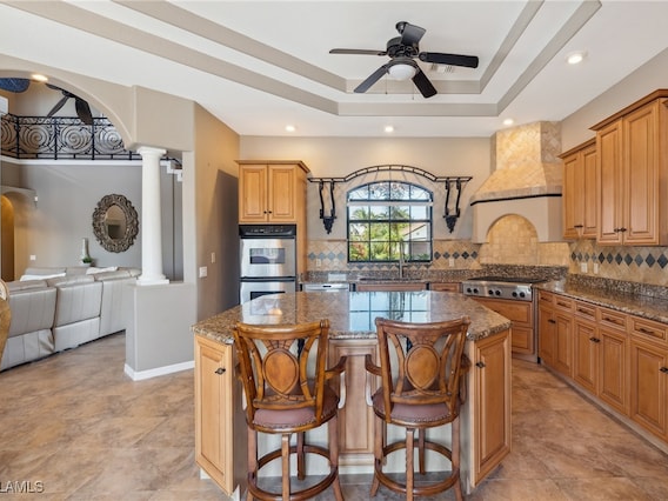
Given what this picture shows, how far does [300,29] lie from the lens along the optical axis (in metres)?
3.03

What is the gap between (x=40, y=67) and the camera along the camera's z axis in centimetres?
312

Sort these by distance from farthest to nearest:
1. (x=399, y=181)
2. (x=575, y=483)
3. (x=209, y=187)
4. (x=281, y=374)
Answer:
1. (x=399, y=181)
2. (x=209, y=187)
3. (x=575, y=483)
4. (x=281, y=374)

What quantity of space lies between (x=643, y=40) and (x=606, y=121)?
2.04ft

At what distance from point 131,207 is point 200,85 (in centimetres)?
581

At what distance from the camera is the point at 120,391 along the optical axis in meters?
3.42

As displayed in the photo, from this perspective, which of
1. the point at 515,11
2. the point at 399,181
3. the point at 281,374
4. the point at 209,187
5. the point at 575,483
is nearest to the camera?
the point at 281,374

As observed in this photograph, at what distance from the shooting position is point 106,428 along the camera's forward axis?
107 inches

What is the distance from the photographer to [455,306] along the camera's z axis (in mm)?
2481

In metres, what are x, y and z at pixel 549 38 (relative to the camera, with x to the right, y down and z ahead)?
(1.83, -1.80, 2.87)

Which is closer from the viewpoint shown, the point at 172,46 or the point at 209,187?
the point at 172,46

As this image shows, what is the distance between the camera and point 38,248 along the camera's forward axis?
8.09 meters

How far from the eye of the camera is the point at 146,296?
3.63 metres

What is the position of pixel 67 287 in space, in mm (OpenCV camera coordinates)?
(-3519, 492, 4576)

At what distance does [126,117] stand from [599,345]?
492 centimetres

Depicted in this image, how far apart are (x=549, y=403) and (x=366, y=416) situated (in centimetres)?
199

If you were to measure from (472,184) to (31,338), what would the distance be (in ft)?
20.4

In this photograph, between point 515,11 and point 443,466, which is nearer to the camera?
point 443,466

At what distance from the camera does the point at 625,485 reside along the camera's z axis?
2000 millimetres

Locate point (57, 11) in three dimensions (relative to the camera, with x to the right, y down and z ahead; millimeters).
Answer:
(-2011, -1739, 2517)

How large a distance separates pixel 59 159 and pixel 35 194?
98 cm

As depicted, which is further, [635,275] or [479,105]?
[479,105]

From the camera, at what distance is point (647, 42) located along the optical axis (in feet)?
8.94
